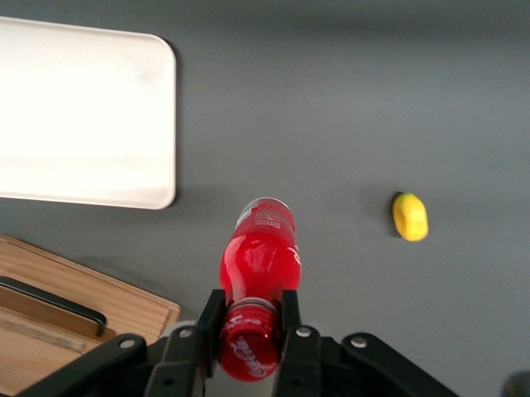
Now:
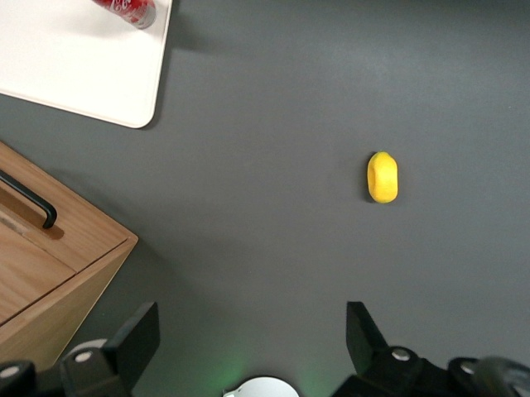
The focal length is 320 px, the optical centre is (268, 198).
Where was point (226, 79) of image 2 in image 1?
[242, 146]
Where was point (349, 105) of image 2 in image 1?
[370, 152]
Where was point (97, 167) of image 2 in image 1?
[125, 249]
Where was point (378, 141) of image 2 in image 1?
[399, 181]
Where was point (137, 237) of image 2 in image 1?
[177, 305]
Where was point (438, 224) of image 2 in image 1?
[464, 245]
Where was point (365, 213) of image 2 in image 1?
[395, 247]
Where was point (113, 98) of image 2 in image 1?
[129, 181]
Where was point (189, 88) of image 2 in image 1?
[205, 161]
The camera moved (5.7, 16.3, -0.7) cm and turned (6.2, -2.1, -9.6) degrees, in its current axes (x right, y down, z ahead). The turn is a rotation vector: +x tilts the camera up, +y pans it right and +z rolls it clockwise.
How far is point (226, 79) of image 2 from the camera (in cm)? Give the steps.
Match in image 1: (242, 146)
Lens distortion: small
Without the rotation = (242, 146) rotated by (-6.2, 2.1, 9.6) degrees = (260, 178)
Parallax in y = 178 - 79 = 99 px
Pixels from centre = 178 - 198 = -20 px
Depth = (focal length · move down - pixels from centre · move ahead) / parallax = (320 · 16.3 - (-20) · (-0.7)) / 99 = (5216 - 14) / 99 = 5202 / 99 = 52.5 cm
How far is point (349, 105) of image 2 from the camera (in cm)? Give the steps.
Match in image 1: (370, 152)
Lens distortion: small
Without the rotation = (370, 152) rotated by (-6.2, 2.1, 9.6) degrees = (386, 205)
Parallax in y = 205 - 105 = 100 px
Pixels from centre = 205 - 198 = 7 px
Depth = (focal length · move down - pixels from centre · move ahead) / parallax = (320 · 16.3 - 7 · (-0.7)) / 100 = (5216 - (-4.9)) / 100 = 5220.9 / 100 = 52.2 cm
